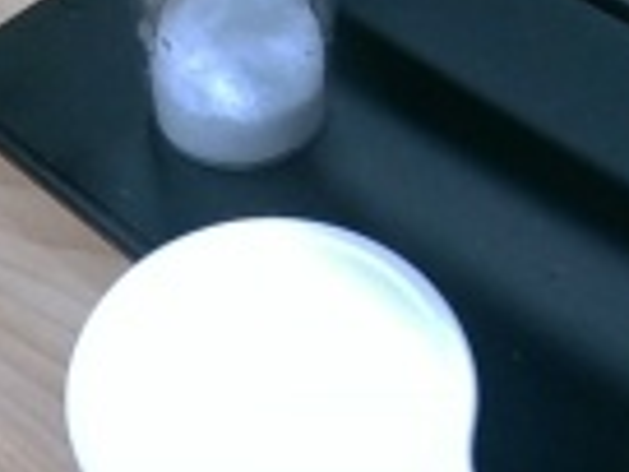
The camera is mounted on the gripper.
Is the gap between the camera and pixel [372, 284] smaller than 20 cm?

yes

how far away is pixel [316, 238] from pixel [307, 252]
[centimeters]

The distance from pixel [307, 252] to pixel [316, 238] is 0.3 cm.

In this picture, how far from the camera is pixel [316, 446]? [centimeters]

The estimated depth of pixel [316, 446] from the camera is 13.8 cm.

At what distance from the camera does pixel [353, 354] appear? [centimeters]

From where the picture was taken, pixel [353, 354] is about 14.7 cm away.

Compute the depth of pixel [312, 131] in camera coordinates. [centimeters]

The camera is separated from pixel [312, 131] by 32.4 cm.

Is pixel [316, 238] or pixel [57, 224] the nearer one?

Pixel [316, 238] and pixel [57, 224] differ in depth, and the closer of them is pixel [316, 238].

